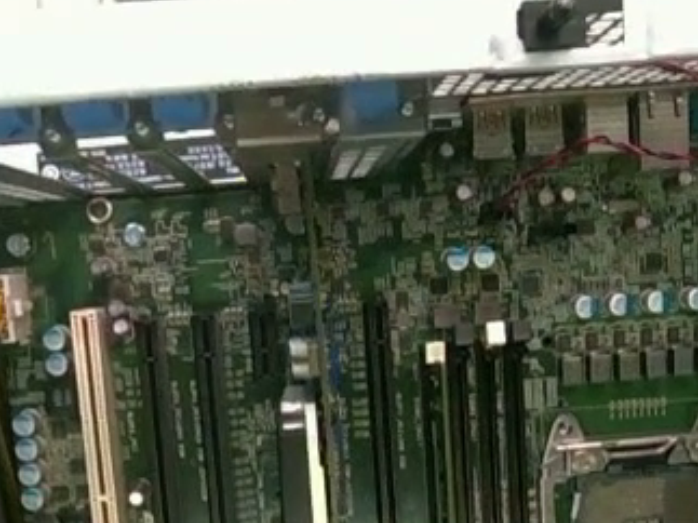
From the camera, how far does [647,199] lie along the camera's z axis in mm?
316

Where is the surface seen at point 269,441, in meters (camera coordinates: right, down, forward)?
(-0.030, 0.067, 0.309)

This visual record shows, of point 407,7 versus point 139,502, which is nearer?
point 407,7

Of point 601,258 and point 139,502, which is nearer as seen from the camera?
point 139,502

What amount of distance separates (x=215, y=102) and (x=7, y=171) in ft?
0.206

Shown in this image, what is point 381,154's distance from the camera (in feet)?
0.763

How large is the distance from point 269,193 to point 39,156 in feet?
0.339

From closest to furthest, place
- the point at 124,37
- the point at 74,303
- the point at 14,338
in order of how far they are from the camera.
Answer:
the point at 124,37 → the point at 14,338 → the point at 74,303

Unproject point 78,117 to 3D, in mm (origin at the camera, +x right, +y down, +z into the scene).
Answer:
(-59, -31, 187)

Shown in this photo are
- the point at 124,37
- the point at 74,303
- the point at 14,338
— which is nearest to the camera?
the point at 124,37

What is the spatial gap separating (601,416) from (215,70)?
216 mm

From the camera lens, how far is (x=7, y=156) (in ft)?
0.687

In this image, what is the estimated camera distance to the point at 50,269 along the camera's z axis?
30.5cm

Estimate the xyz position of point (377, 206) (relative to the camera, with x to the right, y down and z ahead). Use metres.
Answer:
(0.010, -0.019, 0.311)

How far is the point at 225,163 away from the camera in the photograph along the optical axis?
25.4 cm

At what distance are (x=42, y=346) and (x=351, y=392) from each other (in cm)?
11.3

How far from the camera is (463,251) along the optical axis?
0.307m

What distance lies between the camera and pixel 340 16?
16.0 centimetres

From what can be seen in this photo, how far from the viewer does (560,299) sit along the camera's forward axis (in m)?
0.314

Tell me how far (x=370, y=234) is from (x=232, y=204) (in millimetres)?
51

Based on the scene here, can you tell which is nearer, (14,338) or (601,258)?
(14,338)

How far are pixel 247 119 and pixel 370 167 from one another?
71 millimetres

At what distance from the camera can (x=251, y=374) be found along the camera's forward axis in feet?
1.007
